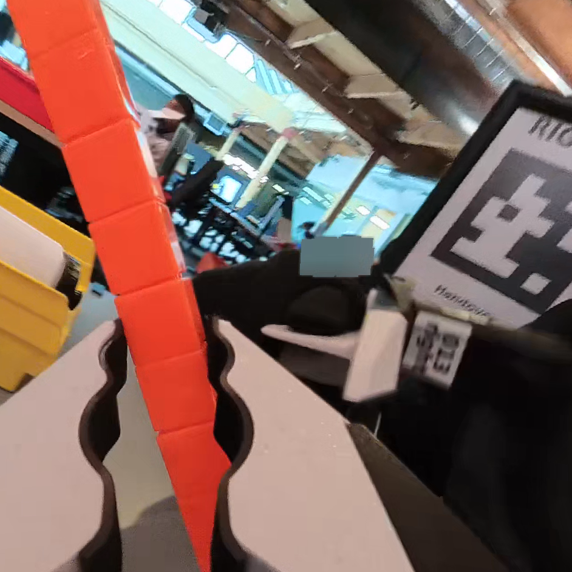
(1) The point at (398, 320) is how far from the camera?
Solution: 21.3 cm
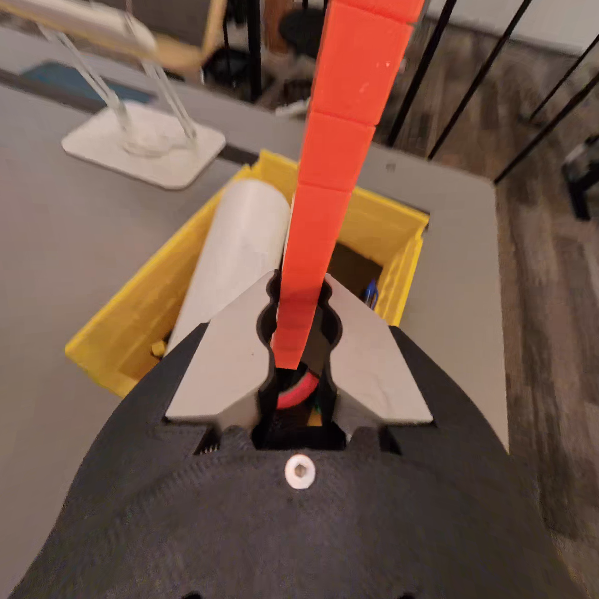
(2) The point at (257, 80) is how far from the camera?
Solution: 173.4 cm
